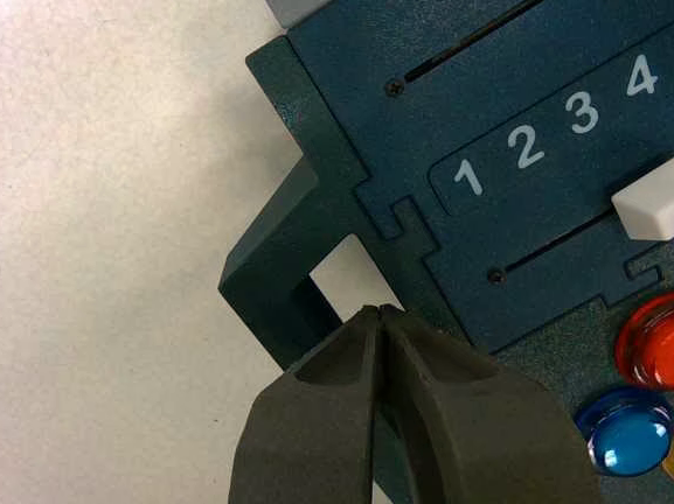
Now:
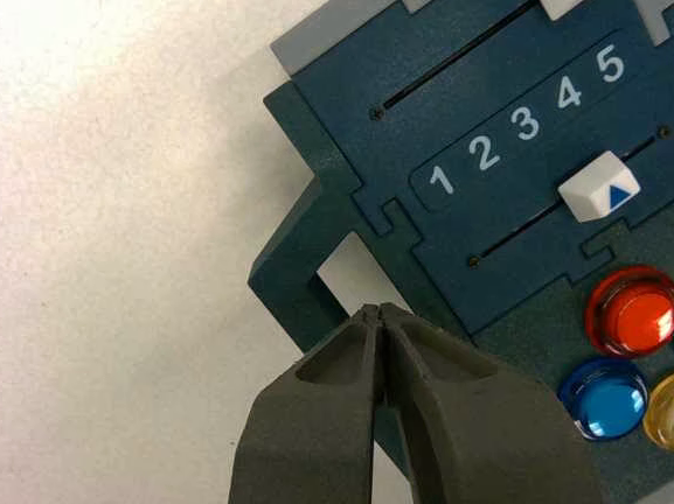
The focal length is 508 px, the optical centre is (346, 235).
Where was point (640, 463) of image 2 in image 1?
[651, 495]
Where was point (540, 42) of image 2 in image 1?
[617, 7]
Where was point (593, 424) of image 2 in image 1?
[610, 459]
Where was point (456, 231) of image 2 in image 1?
[479, 239]
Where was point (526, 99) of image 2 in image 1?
[587, 82]
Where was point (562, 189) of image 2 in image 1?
[617, 199]
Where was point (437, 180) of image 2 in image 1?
[463, 177]
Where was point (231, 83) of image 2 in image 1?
[214, 20]
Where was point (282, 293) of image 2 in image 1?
[259, 302]
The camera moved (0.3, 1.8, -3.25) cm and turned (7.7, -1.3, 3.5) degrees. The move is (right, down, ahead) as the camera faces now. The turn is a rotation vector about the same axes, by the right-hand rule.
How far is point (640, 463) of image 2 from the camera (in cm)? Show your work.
In image 1: (651, 495)
Lens distortion: small
With the camera's turn undone = (651, 495) rotated by (-7.7, 1.3, -3.5) degrees = (712, 571)
Parallax in y = 571 − 463 = 108 px
Pixels from centre = 571 − 235 = 336 px
Depth = (focal length × move down − pixels from centre × move ahead) / parallax = (508 × 1.8 − 336 × (-3.25)) / 108 = (914.4 − (-1092)) / 108 = 2006.4 / 108 = 18.6 cm
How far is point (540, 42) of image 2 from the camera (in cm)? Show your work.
In image 1: (617, 7)
Lens distortion: small
With the camera's turn undone = (617, 7) rotated by (-7.7, 1.3, -3.5) degrees = (606, 67)
Parallax in x = 606 − 540 = 66 px
Pixels from centre = 606 − 346 = 260 px
Depth = (focal length × move right − pixels from centre × move ahead) / parallax = (508 × 0.3 − 260 × (-3.25)) / 66 = (152.4 − (-845)) / 66 = 997.4 / 66 = 15.1 cm
